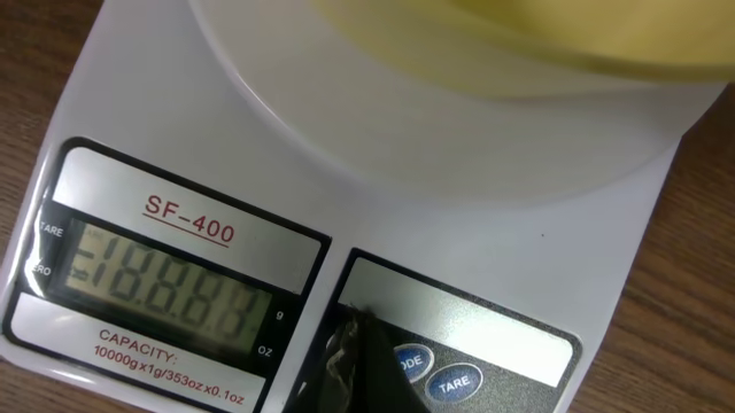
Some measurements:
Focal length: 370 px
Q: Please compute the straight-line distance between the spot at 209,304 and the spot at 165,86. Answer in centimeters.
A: 5
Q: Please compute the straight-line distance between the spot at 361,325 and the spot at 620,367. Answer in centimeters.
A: 10
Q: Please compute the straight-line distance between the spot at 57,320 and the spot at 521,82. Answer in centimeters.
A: 13
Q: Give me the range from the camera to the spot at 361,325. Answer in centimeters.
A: 9
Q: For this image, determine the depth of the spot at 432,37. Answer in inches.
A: 3
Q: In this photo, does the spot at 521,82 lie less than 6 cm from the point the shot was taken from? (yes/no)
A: no
